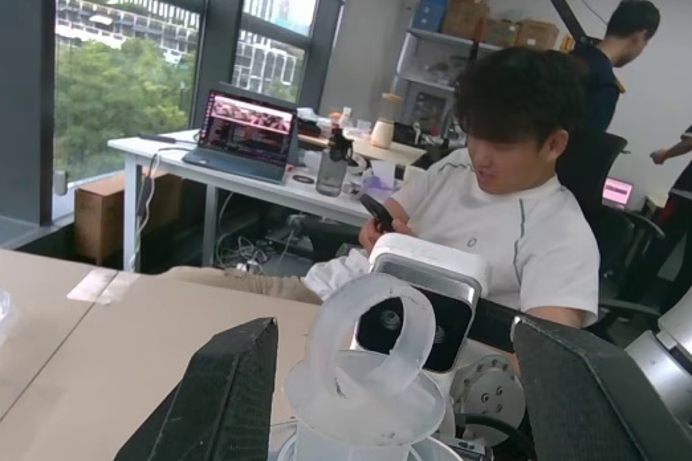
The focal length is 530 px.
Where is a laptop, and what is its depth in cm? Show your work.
Location: (245, 134)
Endpoints: (203, 126), (289, 146)
Size in the image = √((289 − 203)² + (146 − 126)²) = 88 px
Physical size ≈ 26.2 cm
Depth = focal length × physical size / size in the image = 530 × 26.2 / 88 = 157.8 cm
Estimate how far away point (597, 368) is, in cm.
7.4
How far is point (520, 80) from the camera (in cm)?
85.5
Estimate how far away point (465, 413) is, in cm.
28.1
